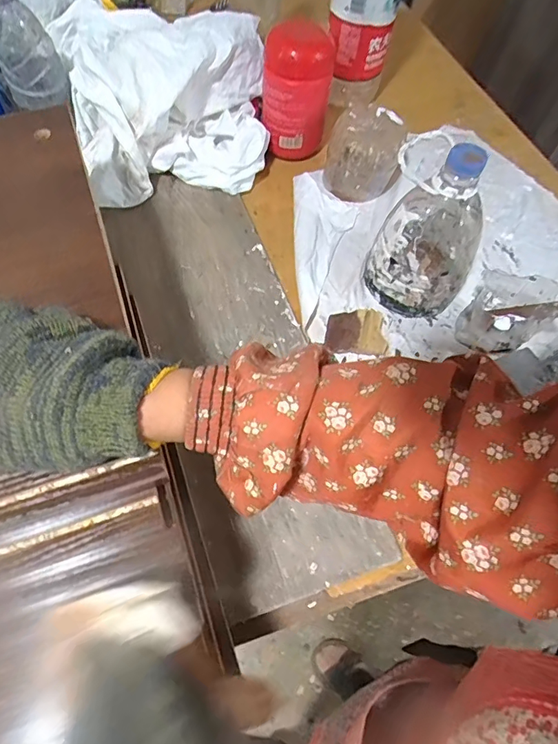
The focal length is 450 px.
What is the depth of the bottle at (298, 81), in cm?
59.4
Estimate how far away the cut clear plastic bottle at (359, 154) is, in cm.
58.5
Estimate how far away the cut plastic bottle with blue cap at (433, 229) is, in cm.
45.4
